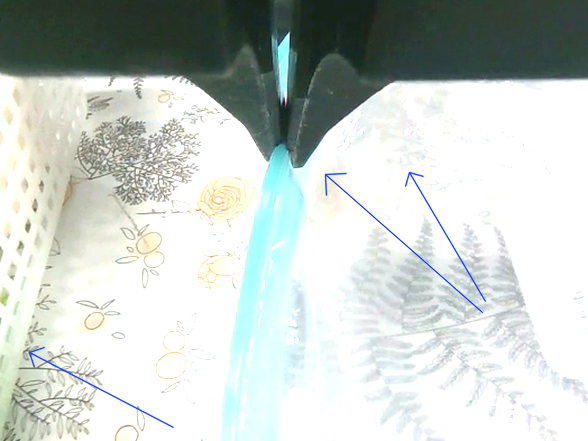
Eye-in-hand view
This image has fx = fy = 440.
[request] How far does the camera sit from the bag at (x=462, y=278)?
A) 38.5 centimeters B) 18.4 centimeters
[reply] B) 18.4 centimeters
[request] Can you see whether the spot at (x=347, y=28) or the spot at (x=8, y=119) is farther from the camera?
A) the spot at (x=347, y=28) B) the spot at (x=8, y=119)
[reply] B) the spot at (x=8, y=119)
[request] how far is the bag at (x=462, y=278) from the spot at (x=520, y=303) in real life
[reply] 2.3 centimeters
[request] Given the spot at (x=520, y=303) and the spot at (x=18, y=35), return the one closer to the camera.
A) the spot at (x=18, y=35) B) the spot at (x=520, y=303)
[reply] A) the spot at (x=18, y=35)
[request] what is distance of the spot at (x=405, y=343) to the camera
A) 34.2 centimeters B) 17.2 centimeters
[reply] B) 17.2 centimeters
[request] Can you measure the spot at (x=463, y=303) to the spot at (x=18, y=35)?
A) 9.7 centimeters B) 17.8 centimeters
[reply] B) 17.8 centimeters
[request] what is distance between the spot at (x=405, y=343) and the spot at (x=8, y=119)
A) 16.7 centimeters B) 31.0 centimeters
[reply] A) 16.7 centimeters
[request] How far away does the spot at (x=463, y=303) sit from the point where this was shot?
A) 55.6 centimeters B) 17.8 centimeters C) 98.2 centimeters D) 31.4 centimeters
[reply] B) 17.8 centimeters
